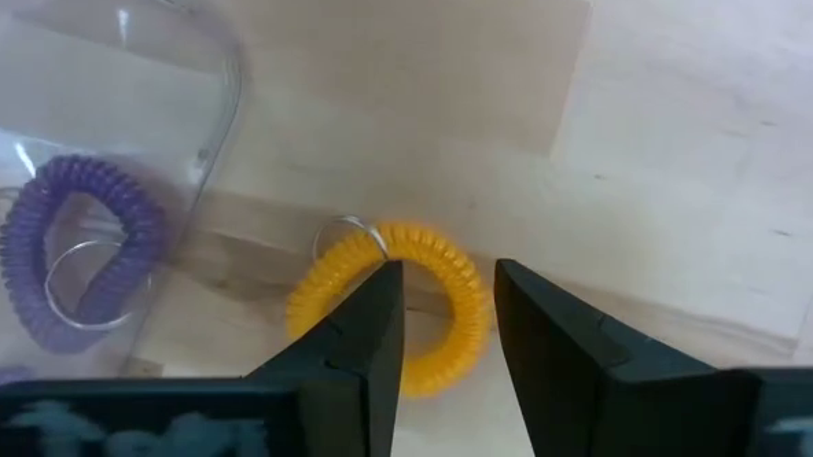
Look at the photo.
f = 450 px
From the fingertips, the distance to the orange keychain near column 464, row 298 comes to 2 cm.
